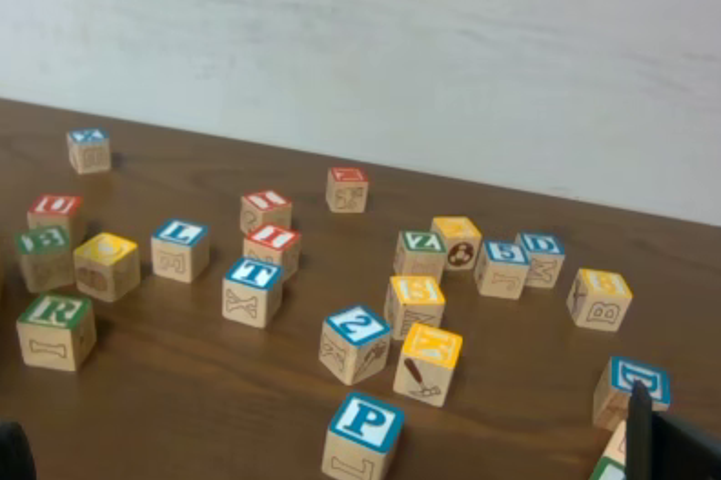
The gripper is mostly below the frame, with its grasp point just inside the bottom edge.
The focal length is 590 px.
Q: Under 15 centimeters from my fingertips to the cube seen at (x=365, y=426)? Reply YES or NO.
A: NO
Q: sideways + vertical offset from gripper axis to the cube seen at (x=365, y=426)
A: right: 1.7 centimeters / down: 11.5 centimeters
